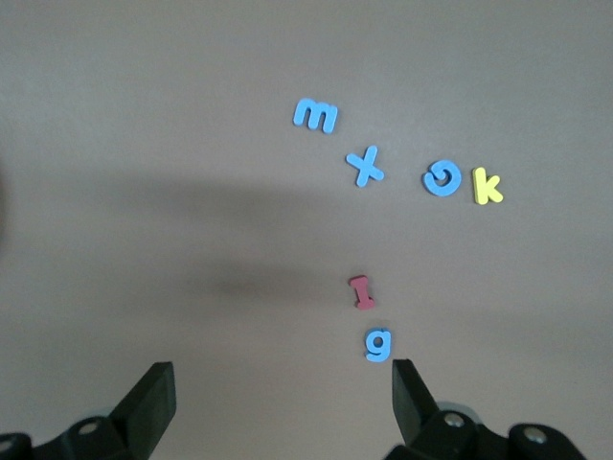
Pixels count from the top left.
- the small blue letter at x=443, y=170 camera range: 334 mm
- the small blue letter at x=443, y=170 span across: 31 mm
